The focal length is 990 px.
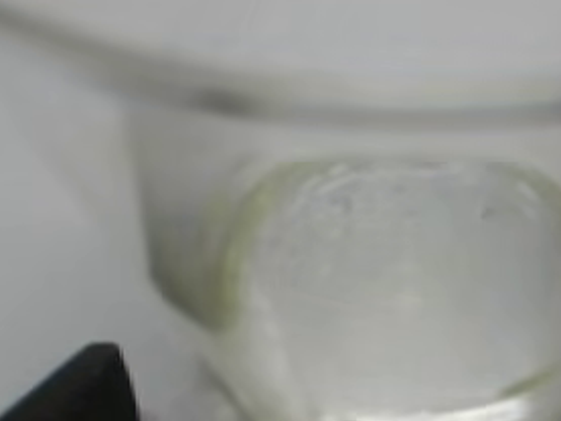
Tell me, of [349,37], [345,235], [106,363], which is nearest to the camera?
[106,363]

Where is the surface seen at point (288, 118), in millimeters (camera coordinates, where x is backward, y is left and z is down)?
(-145, -1, -13)

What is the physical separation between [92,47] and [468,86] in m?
0.057

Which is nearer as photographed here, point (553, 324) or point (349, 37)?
point (553, 324)

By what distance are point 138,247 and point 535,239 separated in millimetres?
53

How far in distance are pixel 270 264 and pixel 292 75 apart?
3.3 centimetres

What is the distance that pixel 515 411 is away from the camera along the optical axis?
0.391 feet

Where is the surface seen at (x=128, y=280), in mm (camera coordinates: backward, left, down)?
(-132, 19, 9)

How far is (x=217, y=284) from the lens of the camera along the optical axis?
13.3 cm

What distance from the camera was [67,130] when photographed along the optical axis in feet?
0.478

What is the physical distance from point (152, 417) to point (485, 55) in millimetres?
73

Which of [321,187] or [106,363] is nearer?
[106,363]

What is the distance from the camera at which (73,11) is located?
16.3cm

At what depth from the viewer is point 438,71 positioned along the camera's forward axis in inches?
5.89

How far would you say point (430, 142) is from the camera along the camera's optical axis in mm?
140

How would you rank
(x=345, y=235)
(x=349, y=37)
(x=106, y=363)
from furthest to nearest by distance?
(x=349, y=37) → (x=345, y=235) → (x=106, y=363)

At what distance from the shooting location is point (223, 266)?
13.4cm

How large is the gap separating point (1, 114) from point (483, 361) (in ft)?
0.250

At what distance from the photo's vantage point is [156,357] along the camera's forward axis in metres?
0.127

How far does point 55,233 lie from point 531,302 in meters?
0.063

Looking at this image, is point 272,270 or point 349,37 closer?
point 272,270

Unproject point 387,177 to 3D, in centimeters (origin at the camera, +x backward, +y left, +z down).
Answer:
(-13.8, -1.5, -0.5)

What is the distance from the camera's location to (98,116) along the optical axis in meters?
0.147
